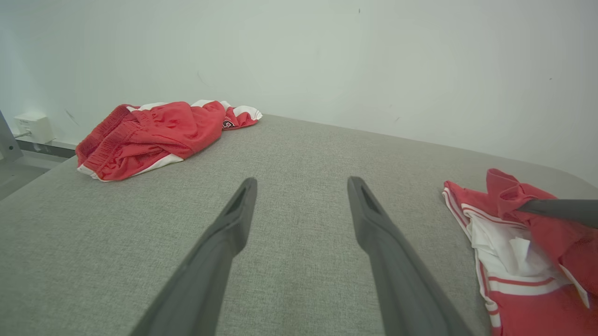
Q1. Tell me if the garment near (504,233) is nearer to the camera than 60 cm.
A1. Yes

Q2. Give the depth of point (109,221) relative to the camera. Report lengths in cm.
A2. 21.2 cm

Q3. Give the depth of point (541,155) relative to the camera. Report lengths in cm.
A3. 68.4 cm

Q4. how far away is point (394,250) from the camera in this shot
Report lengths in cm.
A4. 7.1 cm

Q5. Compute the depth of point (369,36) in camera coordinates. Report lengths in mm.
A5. 563 mm

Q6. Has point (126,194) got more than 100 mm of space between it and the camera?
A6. Yes

